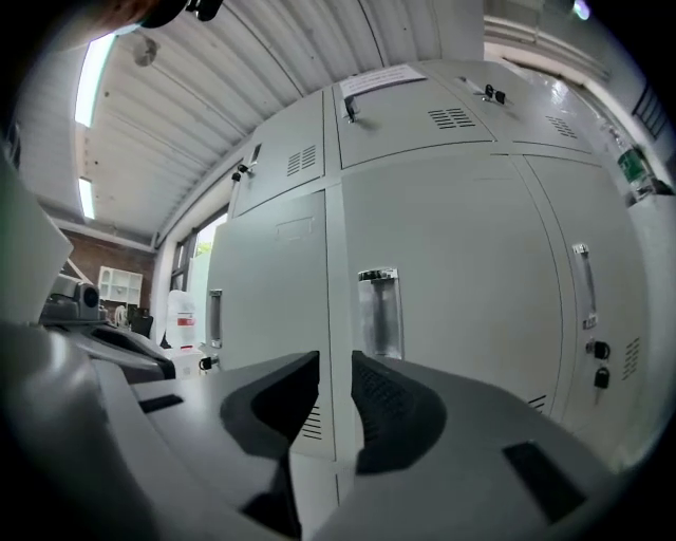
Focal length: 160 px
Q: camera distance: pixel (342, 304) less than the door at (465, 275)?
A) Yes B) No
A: B
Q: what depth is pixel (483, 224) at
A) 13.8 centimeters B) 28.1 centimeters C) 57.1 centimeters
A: A
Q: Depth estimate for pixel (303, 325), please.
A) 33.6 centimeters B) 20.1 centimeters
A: B
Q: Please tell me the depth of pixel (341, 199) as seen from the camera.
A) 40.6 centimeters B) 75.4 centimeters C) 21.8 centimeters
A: C
